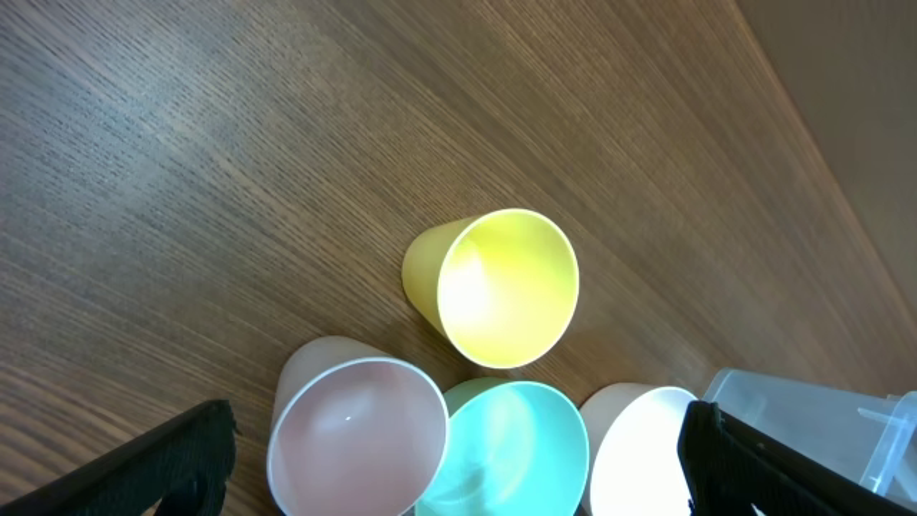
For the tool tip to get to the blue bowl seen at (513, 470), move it 4cm right, 21cm down and 16cm forward.
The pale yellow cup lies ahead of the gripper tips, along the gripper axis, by 19cm.
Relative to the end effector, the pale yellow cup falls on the right.
